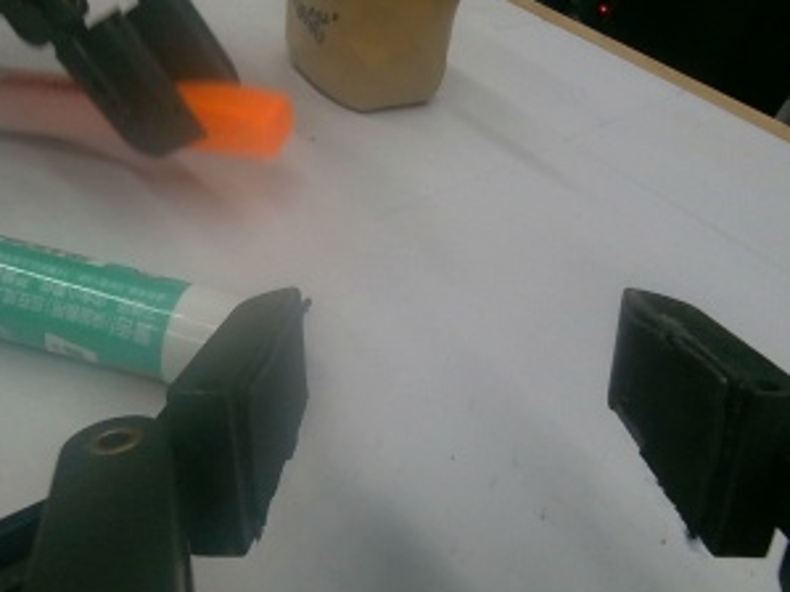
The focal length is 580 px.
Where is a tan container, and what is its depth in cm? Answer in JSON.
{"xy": [371, 43], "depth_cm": 24.9}
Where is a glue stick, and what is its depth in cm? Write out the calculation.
Location: (120, 318)
Endpoints: (35, 348), (59, 253)
Apparent span = sqrt((59 - 35)^2 + (348 - 253)^2) = 98 px
Actual span ≈ 2.3 cm
Distance = focal length * actual span / apparent span = 580 * 2.3 / 98 = 13.6 cm
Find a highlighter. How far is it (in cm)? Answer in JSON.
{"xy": [3, 99], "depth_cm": 22.2}
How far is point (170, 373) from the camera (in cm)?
13.5
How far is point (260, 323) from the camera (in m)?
0.088
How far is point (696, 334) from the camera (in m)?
0.083
